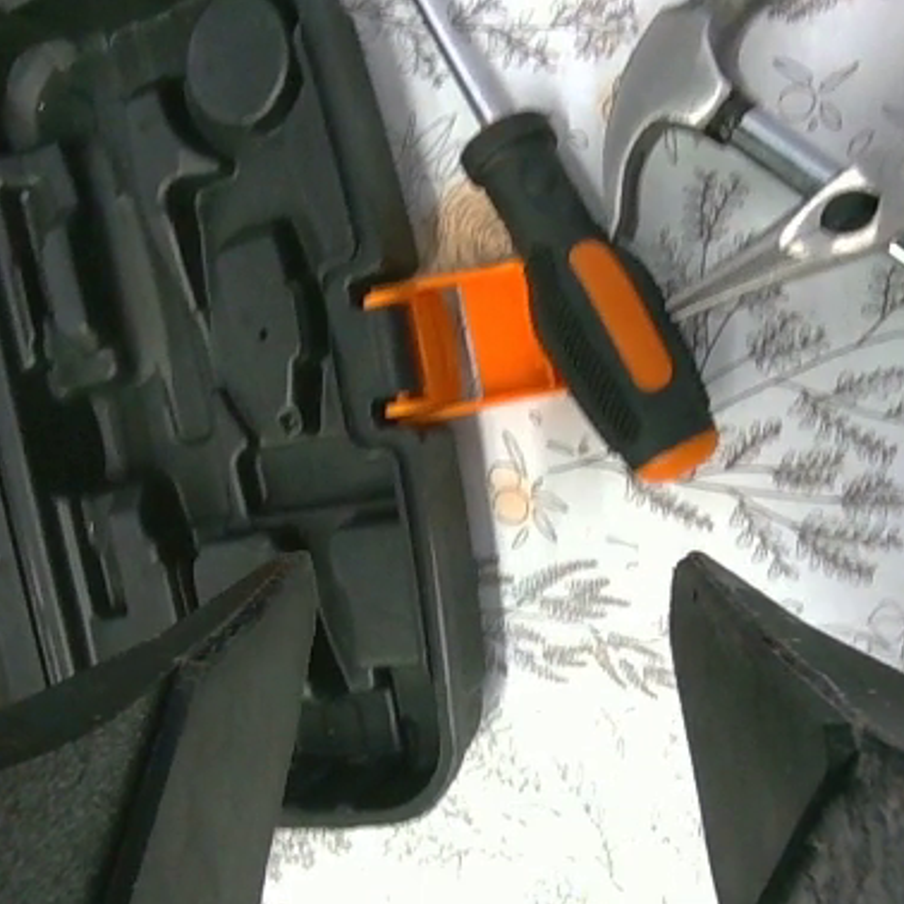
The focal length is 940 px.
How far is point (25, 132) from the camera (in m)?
0.298
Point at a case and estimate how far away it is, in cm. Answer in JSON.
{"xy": [58, 371], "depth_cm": 29.7}
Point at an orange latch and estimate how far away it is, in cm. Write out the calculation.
Location: (477, 347)
Endpoints: (443, 272), (477, 409)
Apparent size = sqrt((477 - 443)**2 + (409 - 272)**2) = 141 px
True size ~ 3.7 cm
Distance = focal length * true size / apparent size = 940 * 3.7 / 141 = 24.7 cm
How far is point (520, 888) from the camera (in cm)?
28.1
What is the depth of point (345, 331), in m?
0.236
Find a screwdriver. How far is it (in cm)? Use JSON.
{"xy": [606, 326], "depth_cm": 21.3}
